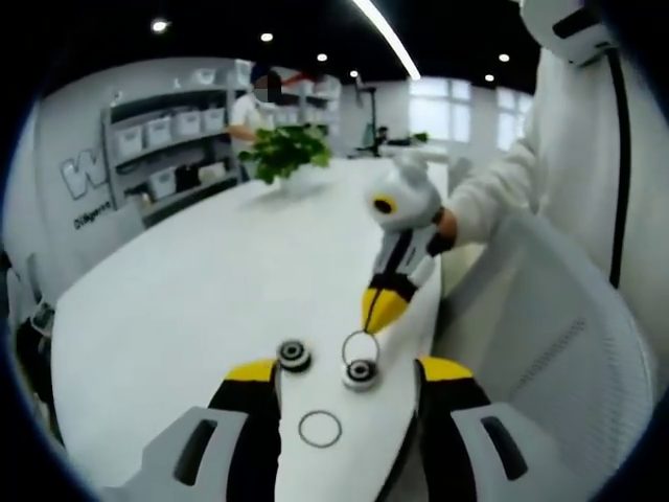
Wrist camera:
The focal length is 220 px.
| more distant of pixel (474, 134) / pixel (394, 274) | pixel (474, 134) |
| range to pixel (487, 334) | 20.4cm |
| farther one between pixel (188, 366) and pixel (293, 83) | pixel (293, 83) |
| pixel (308, 368) distance from viewpoint | 24.6cm |
| pixel (474, 191) range from camera | 26.5cm |
| straight-line distance pixel (394, 274) to pixel (474, 134) | 516.2cm |
